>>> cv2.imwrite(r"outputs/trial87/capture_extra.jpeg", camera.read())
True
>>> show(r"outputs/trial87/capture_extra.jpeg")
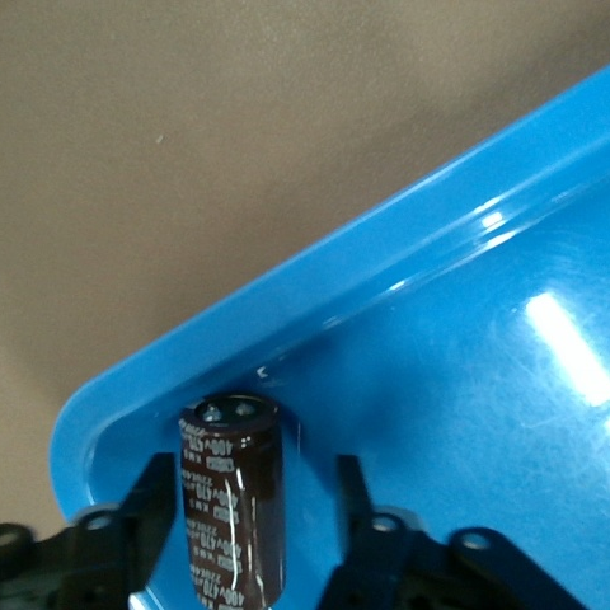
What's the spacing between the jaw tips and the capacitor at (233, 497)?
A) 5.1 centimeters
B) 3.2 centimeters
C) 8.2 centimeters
B) 3.2 centimeters
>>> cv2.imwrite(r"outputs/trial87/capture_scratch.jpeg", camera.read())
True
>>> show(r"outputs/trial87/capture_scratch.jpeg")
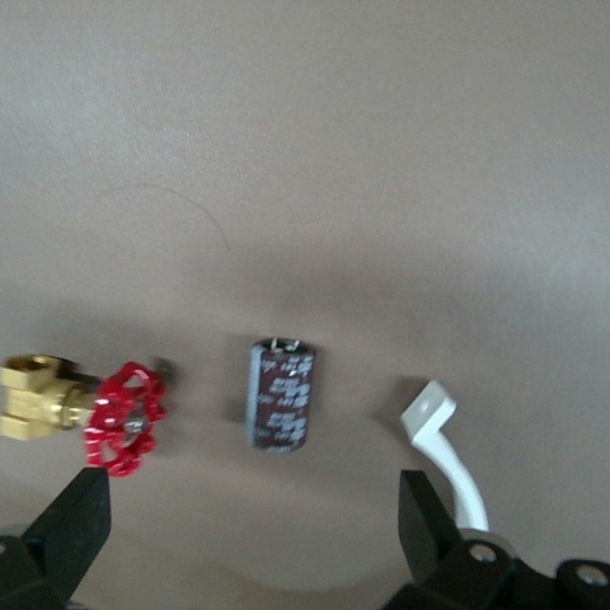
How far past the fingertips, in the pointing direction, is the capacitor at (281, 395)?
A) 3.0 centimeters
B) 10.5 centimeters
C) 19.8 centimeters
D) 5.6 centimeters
D) 5.6 centimeters
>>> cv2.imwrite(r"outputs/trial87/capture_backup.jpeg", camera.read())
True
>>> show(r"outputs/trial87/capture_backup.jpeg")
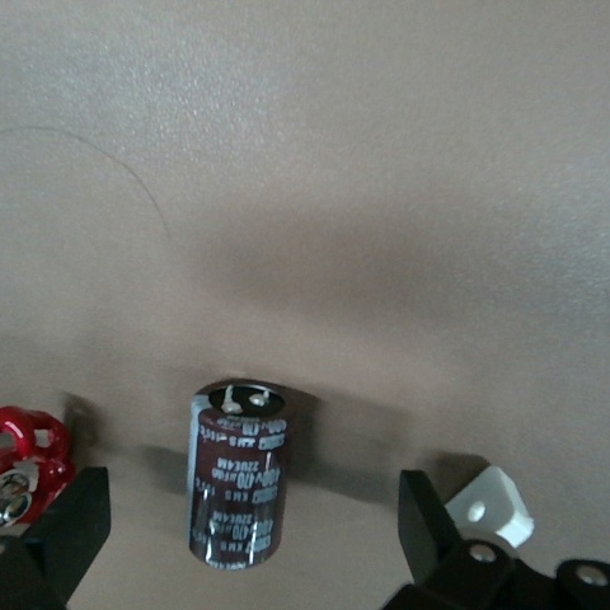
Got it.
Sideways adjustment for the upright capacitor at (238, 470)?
left: 0.2 centimeters
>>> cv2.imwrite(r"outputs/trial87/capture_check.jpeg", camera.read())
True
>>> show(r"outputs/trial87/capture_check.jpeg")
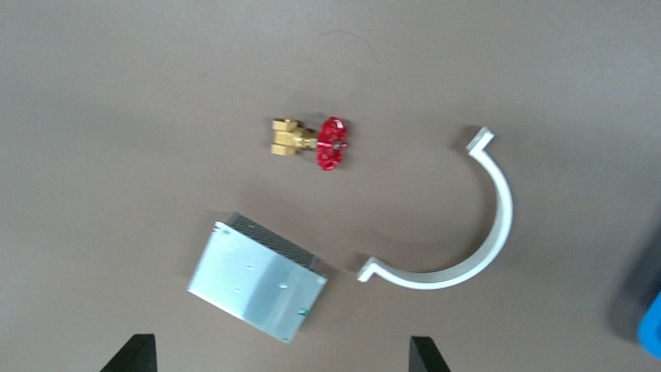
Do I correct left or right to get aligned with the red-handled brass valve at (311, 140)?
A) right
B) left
A) right
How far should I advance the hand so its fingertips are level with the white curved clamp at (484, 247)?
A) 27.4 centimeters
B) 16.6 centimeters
A) 27.4 centimeters
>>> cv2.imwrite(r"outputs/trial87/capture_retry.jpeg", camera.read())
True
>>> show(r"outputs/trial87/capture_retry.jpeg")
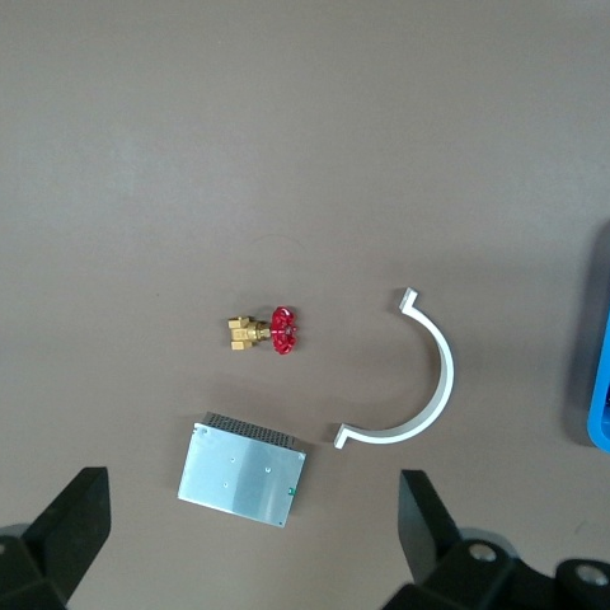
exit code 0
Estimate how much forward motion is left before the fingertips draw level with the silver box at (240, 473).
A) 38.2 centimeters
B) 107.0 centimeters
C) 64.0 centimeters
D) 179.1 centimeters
A) 38.2 centimeters
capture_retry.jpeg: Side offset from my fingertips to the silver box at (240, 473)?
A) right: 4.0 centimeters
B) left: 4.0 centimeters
B) left: 4.0 centimeters
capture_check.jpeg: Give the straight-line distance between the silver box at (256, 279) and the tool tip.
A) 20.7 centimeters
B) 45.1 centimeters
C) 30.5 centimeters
C) 30.5 centimeters
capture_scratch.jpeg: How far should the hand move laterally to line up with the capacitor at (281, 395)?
right: 0.9 centimeters
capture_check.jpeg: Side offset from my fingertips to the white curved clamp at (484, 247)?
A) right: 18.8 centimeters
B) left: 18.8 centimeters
A) right: 18.8 centimeters
